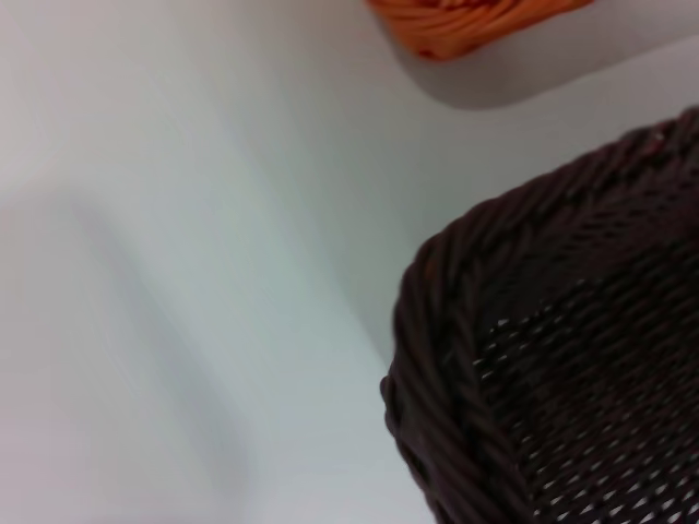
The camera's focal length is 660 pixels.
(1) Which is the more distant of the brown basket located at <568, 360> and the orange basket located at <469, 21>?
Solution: It would be the brown basket.
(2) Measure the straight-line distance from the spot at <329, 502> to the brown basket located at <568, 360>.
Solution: Looks like 4.8 in.
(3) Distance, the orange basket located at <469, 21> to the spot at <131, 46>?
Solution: approx 6.4 in
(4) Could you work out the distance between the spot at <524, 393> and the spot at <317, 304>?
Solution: approx 3.9 in
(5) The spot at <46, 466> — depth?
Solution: 11.0 in or so.
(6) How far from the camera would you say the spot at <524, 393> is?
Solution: Around 11.6 in.
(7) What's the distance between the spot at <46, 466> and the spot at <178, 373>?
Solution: About 2.6 in apart.
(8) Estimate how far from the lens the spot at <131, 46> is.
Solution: I'd estimate 12.0 in.
